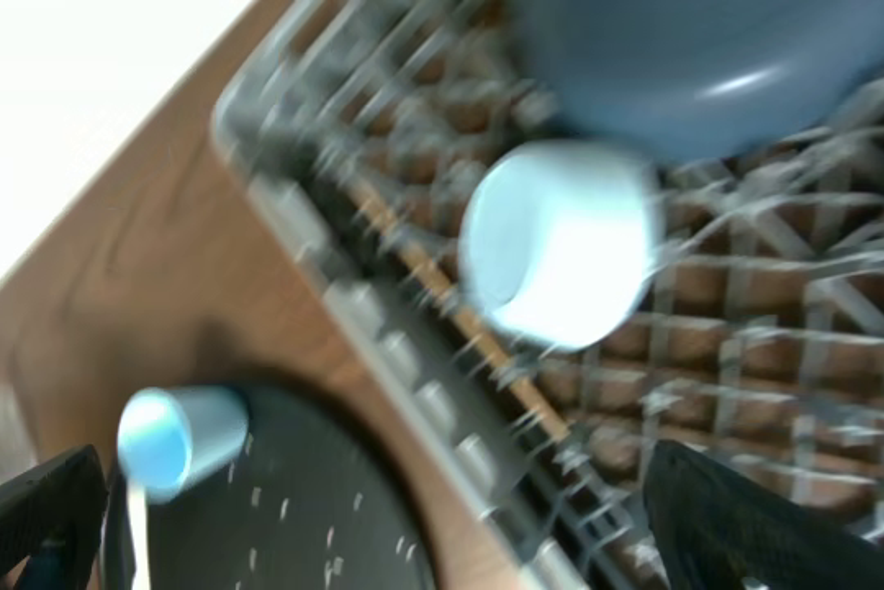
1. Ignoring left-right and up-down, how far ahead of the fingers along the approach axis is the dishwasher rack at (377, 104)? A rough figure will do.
15 inches
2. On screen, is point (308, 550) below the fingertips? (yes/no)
yes
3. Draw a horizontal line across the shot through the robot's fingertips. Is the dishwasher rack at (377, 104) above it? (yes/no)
yes
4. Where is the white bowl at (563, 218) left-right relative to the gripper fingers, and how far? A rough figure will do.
right 3 inches
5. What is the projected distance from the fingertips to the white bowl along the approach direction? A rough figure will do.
7 inches
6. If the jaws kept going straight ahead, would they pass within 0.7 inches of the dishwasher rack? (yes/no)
no
